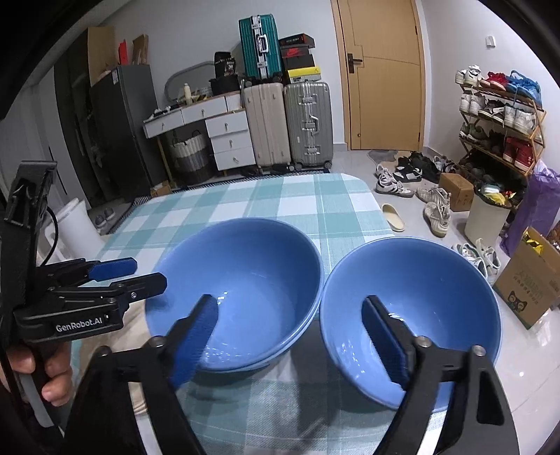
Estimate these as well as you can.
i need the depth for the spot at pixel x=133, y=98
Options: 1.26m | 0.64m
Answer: 1.26m
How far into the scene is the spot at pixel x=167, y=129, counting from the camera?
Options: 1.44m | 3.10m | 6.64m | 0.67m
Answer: 1.44m
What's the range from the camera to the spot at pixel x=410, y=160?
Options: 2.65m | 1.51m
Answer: 1.51m
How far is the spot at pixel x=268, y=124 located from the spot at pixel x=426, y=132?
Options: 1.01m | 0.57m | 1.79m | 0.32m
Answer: 1.79m
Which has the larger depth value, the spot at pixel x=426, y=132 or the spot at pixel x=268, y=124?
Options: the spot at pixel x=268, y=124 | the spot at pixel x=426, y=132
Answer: the spot at pixel x=426, y=132
